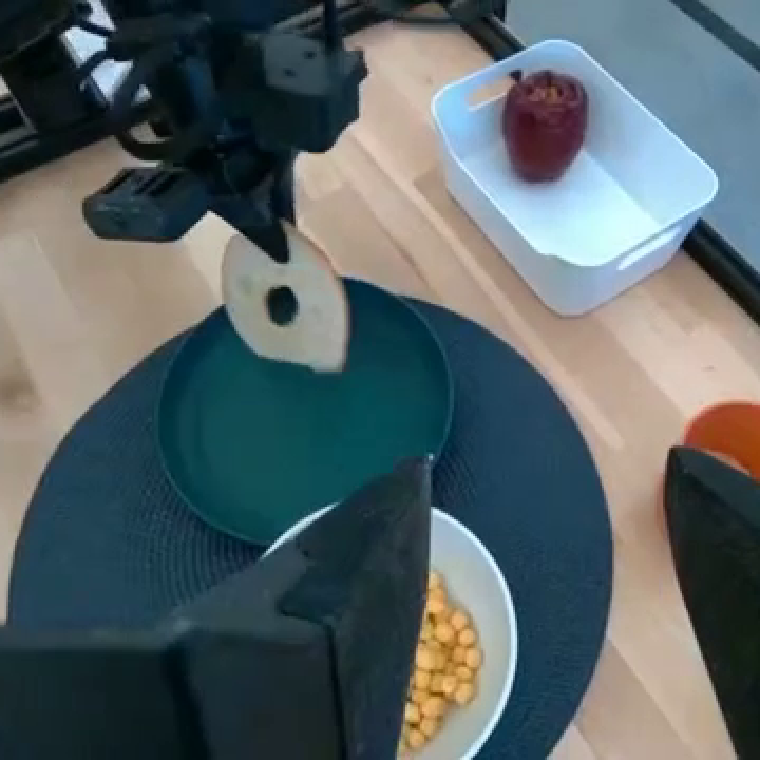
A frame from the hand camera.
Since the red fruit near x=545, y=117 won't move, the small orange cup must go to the left in the image to meet it.
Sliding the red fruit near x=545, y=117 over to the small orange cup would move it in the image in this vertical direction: down.
